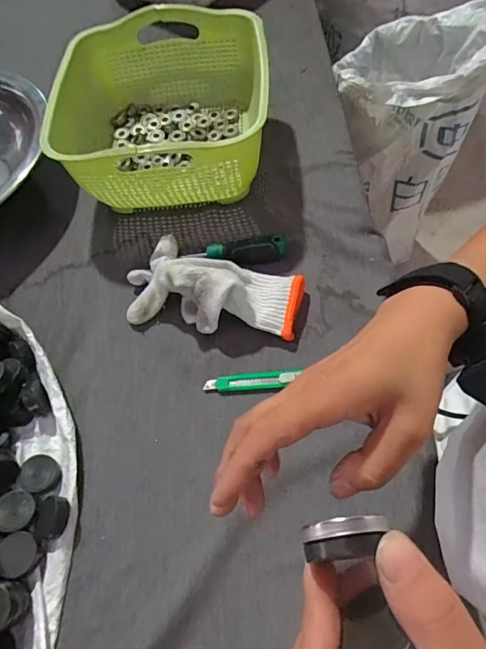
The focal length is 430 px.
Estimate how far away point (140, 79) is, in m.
0.455
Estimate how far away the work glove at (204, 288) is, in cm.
43.8
